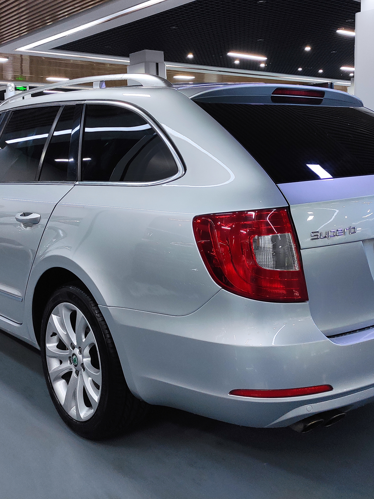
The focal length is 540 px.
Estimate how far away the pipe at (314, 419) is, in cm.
173.7
